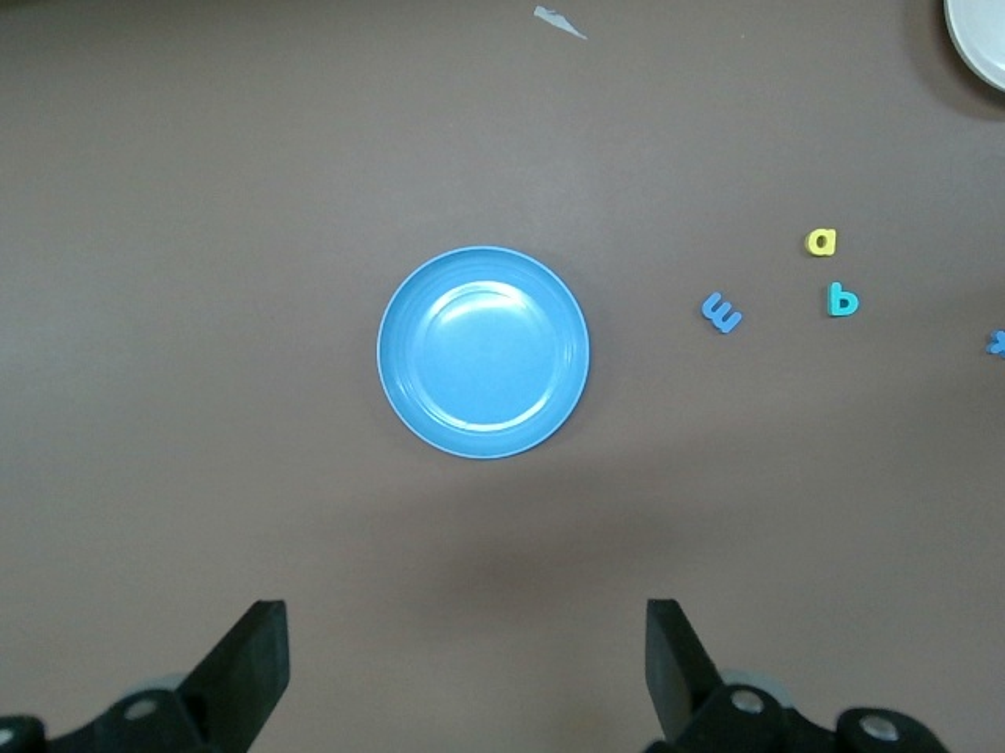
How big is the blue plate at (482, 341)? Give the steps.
Actual size ~ 19.8 cm
Opposite edges: (377, 352), (588, 352)
Apparent size = 588 - 377 = 211 px
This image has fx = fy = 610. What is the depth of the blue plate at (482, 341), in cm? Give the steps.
Distance from the camera = focal length * actual size / apparent size = 610 * 19.8 / 211 = 57.2 cm
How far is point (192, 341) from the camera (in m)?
0.598
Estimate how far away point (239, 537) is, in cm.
61.4
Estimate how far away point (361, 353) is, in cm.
59.4
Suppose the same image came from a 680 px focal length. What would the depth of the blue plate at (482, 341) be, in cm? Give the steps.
Distance from the camera = focal length * actual size / apparent size = 680 * 19.8 / 211 = 63.8 cm
